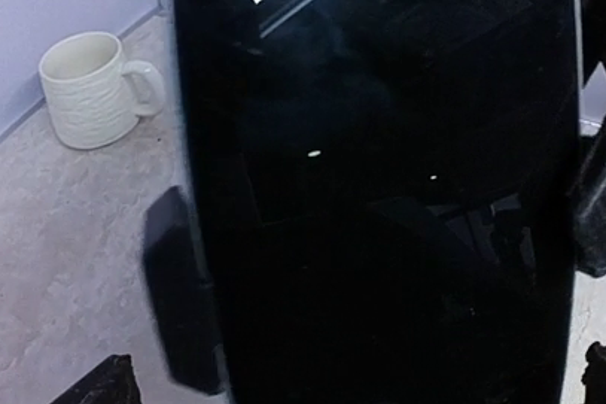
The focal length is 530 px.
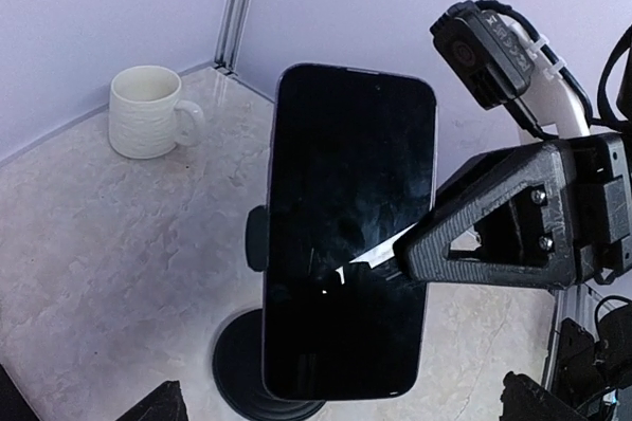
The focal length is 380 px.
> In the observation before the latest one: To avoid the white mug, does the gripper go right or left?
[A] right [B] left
A
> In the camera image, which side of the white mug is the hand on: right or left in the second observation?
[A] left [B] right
B
